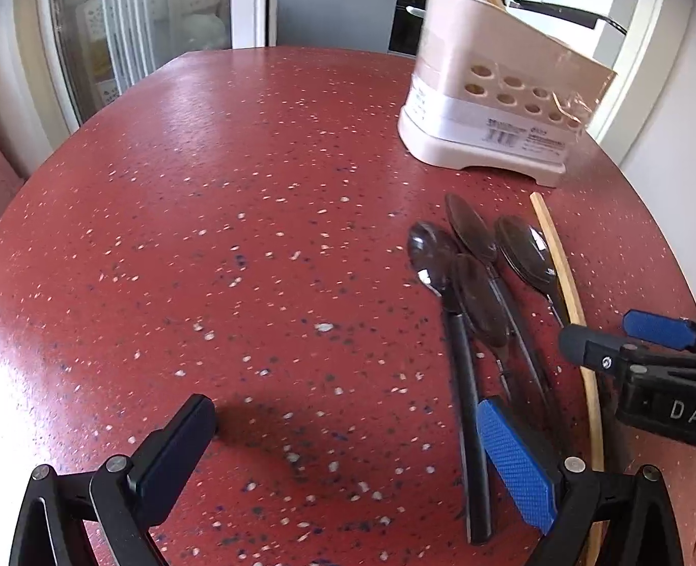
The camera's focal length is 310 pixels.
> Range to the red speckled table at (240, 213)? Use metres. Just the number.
0.166
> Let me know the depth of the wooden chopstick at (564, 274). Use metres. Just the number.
0.150
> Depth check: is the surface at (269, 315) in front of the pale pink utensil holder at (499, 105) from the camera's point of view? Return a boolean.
true
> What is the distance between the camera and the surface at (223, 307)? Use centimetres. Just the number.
13.1
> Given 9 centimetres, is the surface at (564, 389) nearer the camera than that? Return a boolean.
false
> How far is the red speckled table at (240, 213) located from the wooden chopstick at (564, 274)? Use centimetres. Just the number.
18.7
